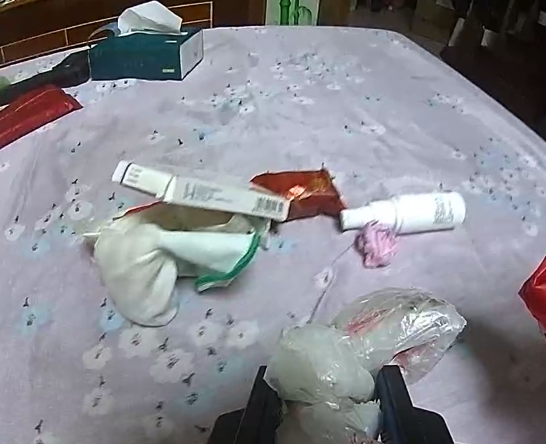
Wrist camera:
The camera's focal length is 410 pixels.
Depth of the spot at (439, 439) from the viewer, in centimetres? 7.7 centimetres, roughly.
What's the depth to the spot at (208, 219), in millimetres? Somewhere near 238 millimetres.
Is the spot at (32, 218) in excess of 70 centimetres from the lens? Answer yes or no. no
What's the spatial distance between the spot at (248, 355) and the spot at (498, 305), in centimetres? Somewhere around 17.6 centimetres.
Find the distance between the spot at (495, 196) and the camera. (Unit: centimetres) 35.0 centimetres or so.
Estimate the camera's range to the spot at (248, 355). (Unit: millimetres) 229 millimetres, roughly.
